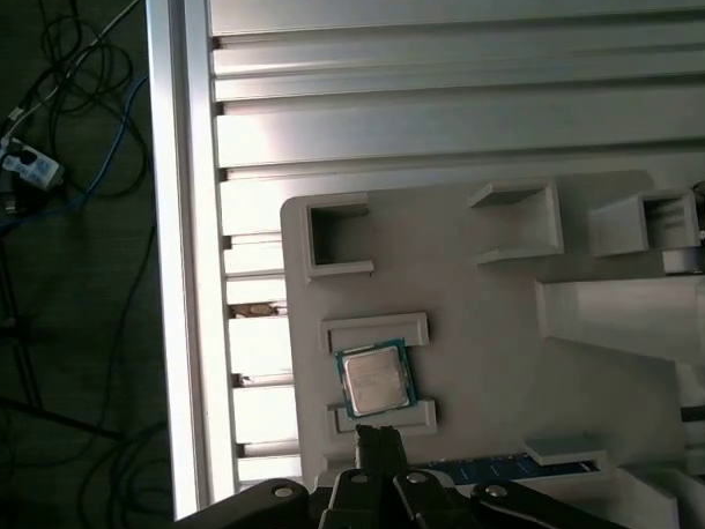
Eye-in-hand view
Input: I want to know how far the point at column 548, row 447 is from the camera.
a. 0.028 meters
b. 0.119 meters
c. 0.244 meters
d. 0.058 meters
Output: c
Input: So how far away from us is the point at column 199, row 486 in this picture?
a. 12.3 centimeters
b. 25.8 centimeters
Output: b
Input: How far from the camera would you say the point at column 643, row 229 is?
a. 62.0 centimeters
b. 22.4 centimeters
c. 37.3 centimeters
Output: b
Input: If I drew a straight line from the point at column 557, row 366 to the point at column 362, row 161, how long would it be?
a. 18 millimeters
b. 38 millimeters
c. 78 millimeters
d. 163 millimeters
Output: d
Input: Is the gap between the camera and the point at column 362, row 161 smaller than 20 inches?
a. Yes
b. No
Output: a
